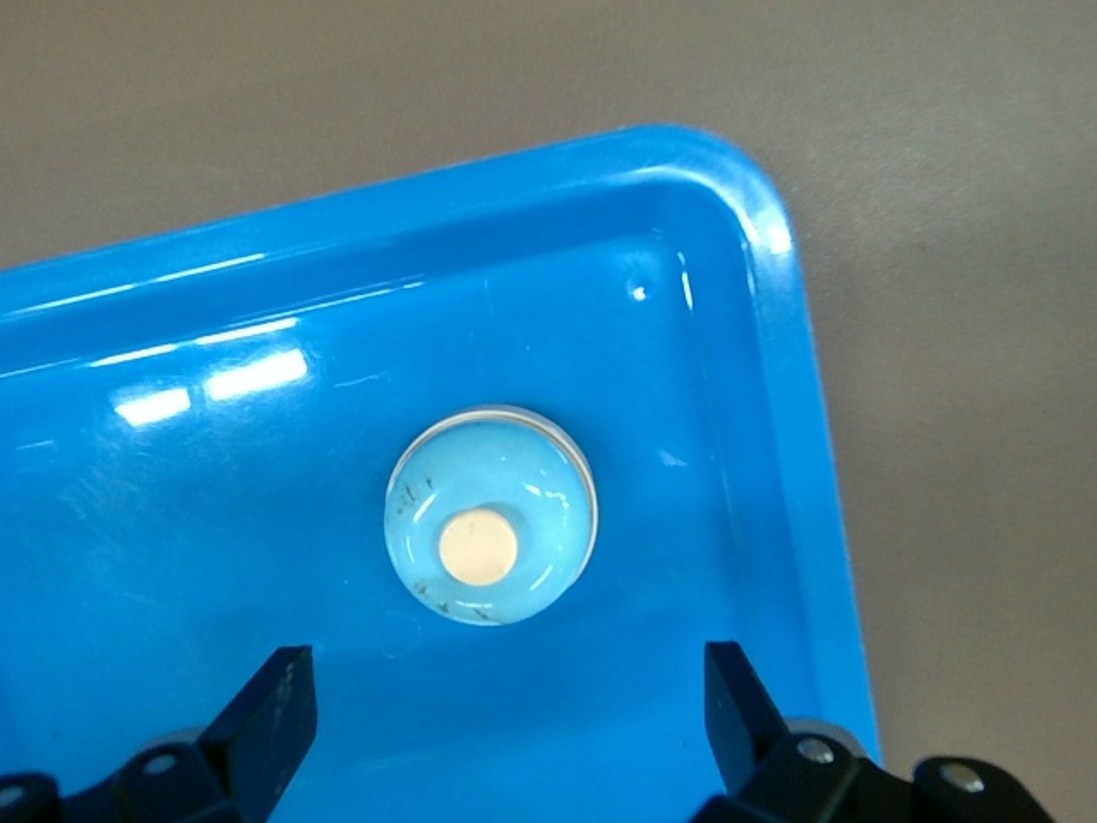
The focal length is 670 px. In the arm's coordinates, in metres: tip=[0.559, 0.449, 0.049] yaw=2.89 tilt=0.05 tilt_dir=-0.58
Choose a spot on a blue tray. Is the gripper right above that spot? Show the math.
Blue tray: at (218, 386)
Going straight down, the gripper lands at: (516, 624)
Offset right in the picture ≈ -0.097 m
Offset up in the picture ≈ 0.065 m
Picture right, in the arm's axes = (cos(yaw), sin(yaw)) = (cos(2.89), sin(2.89)) = (-0.969, 0.249)
Picture up, in the arm's axes = (-sin(yaw), cos(yaw)) = (-0.249, -0.969)
Move = offset right * picture right + offset up * picture up = -0.097 * (-0.969, 0.249) + 0.065 * (-0.249, -0.969) = (0.078, -0.087) m
New position = tip + move = (0.559, 0.449) + (0.078, -0.087) = (0.637, 0.362) m
Length of the move = sqrt(0.078^2 + (-0.087)^2) = 0.117 m
Lined up (within 0.02 m)? 0.117 >= 0.02, so no
